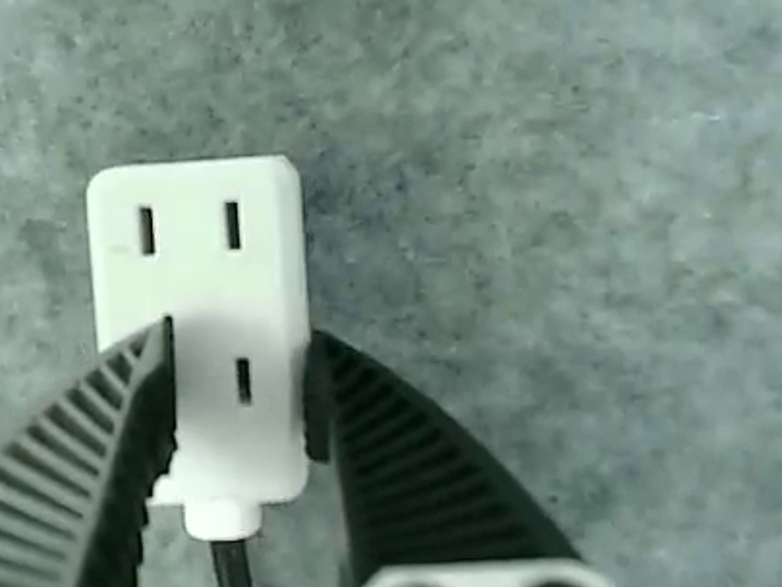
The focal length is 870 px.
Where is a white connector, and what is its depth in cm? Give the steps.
Location: (194, 240)
Edge pixels: (191, 163), (217, 538)
Apparent span = sqrt((217 - 191)^2 + (538 - 163)^2) = 376 px
Actual span ≈ 5.4 cm
Distance from the camera = focal length * actual span / apparent span = 870 * 5.4 / 376 = 12.5 cm
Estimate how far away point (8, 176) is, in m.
0.140
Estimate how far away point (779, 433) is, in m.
0.142
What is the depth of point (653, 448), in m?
0.142
